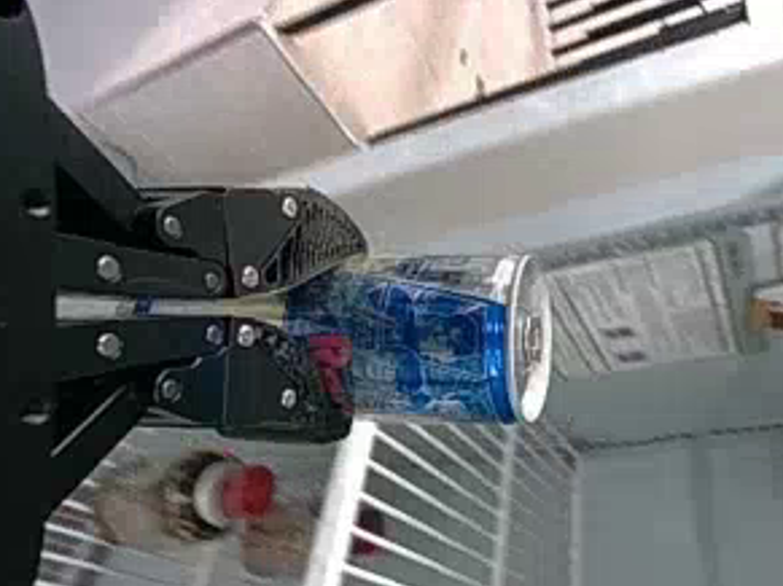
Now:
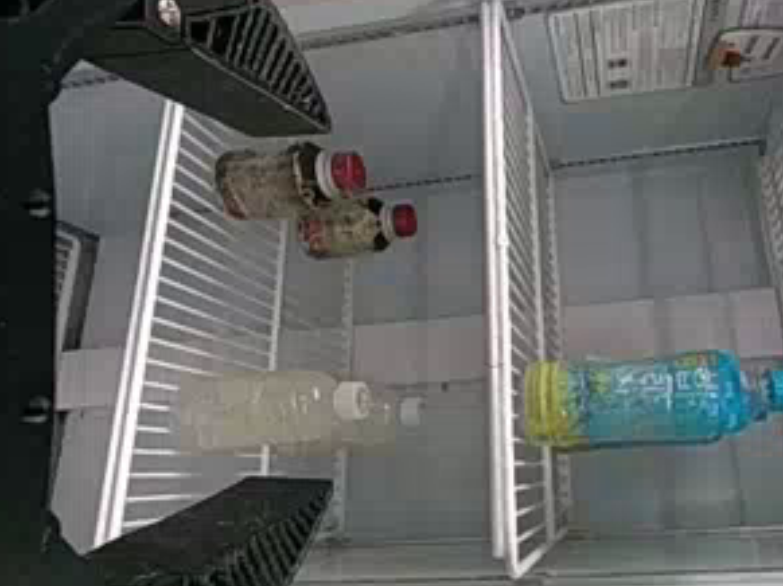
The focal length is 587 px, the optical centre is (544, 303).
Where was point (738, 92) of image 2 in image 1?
out of view
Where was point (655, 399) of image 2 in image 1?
out of view
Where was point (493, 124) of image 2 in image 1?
[351, 464]
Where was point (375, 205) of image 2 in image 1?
hidden
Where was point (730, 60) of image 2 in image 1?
[782, 322]
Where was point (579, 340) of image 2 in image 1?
out of view
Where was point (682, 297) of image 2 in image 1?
out of view
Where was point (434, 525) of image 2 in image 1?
out of view
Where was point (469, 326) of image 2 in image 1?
out of view
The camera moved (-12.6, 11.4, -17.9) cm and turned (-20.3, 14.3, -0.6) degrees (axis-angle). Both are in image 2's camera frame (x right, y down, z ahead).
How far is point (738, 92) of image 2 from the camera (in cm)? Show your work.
In image 1: out of view, so can't triangulate
Depth ≈ 64.7 cm
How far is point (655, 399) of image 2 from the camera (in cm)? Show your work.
In image 1: out of view, so can't triangulate
Depth ≈ 42.2 cm
